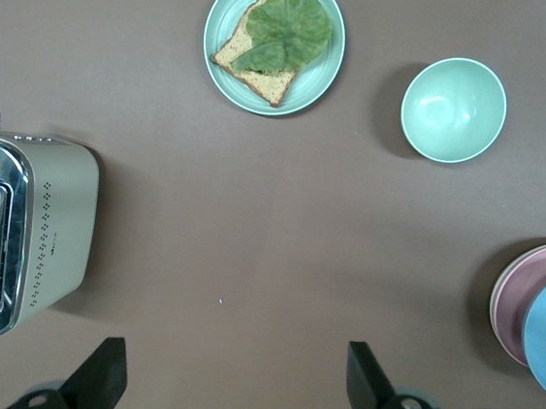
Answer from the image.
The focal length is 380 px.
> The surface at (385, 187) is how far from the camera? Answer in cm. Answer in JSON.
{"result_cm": 57.4}
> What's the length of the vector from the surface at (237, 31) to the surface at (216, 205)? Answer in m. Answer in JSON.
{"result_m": 0.255}
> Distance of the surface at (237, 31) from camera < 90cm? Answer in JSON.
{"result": true}
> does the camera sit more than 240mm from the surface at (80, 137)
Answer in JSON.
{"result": true}
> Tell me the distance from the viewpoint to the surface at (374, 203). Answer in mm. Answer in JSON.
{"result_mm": 577}
